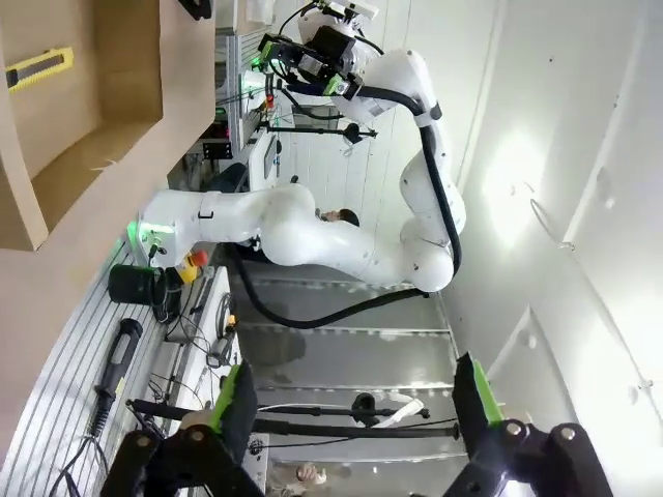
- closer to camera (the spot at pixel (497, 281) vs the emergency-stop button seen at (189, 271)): the emergency-stop button seen at (189, 271)
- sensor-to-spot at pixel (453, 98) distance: 3.0m
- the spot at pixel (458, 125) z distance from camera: 3.2m
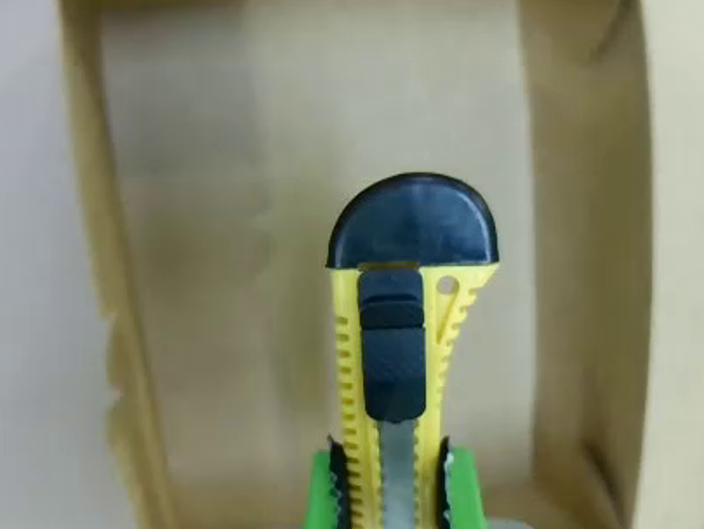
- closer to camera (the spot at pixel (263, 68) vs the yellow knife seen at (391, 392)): the yellow knife seen at (391, 392)
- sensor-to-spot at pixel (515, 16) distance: 0.3m
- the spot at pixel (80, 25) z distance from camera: 0.2m
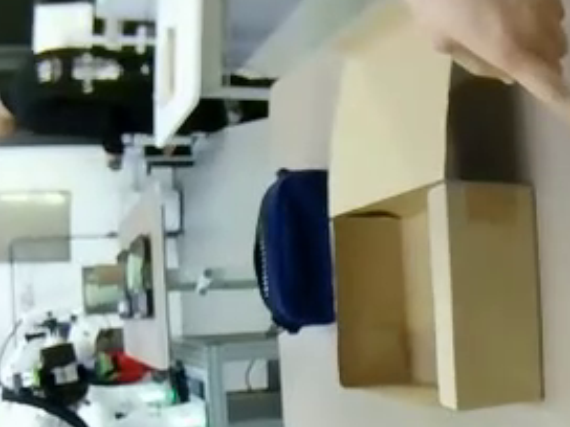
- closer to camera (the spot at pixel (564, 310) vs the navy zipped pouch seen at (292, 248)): the spot at pixel (564, 310)
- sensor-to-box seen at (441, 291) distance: 0.6m
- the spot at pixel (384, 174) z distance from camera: 0.7m
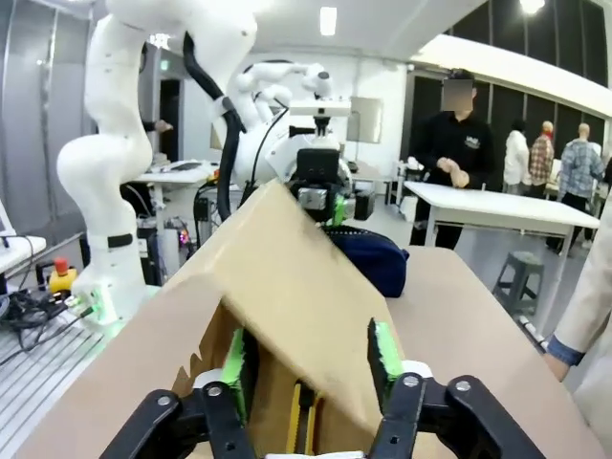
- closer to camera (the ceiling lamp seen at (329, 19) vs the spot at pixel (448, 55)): the ceiling lamp seen at (329, 19)
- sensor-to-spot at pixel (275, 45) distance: 5.0m
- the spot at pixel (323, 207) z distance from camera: 0.4m
